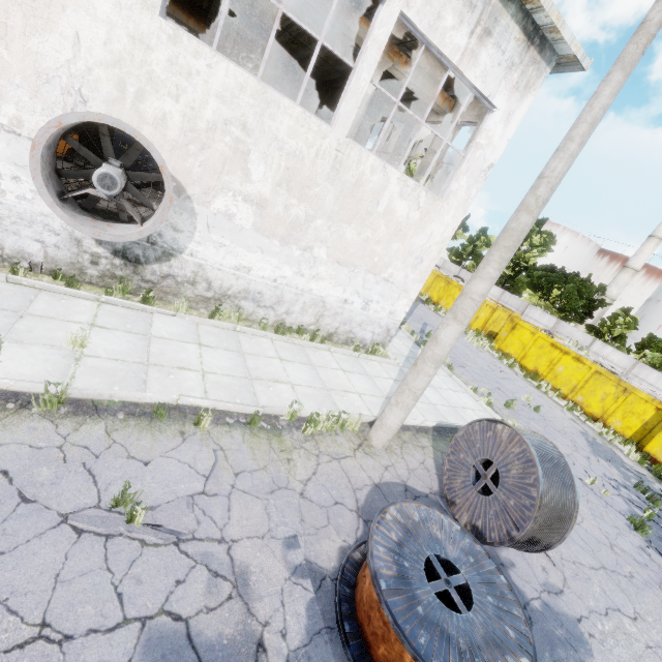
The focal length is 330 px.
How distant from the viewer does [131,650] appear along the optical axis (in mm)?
2871

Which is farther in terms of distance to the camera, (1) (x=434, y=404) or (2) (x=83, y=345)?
(1) (x=434, y=404)

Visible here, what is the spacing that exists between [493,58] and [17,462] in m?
12.2

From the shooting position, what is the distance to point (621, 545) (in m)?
8.02

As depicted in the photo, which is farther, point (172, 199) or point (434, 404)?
point (434, 404)

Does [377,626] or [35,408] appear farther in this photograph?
[35,408]

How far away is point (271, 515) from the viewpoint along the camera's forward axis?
15.0 feet

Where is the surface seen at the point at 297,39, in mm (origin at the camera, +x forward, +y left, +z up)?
(16969, 1723, 14927)

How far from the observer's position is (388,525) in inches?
164

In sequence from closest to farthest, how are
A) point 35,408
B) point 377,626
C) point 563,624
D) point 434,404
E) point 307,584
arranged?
point 377,626 < point 307,584 < point 35,408 < point 563,624 < point 434,404

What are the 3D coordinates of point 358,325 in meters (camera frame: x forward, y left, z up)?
(11.14, -0.92, 0.19)

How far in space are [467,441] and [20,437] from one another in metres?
6.94

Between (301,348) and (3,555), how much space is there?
23.3 feet

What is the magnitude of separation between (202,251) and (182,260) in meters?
0.50

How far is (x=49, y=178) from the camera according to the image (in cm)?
612

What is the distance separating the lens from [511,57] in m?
8.48

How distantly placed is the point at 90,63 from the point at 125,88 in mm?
559

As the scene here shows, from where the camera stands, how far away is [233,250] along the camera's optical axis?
27.3 ft

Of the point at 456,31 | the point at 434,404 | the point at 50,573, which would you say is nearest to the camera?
the point at 50,573

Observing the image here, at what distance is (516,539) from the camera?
5012mm

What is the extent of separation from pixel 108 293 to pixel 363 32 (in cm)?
989

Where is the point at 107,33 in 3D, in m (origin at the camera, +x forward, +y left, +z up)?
(5.66, 3.83, 5.09)

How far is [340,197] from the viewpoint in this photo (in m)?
8.66
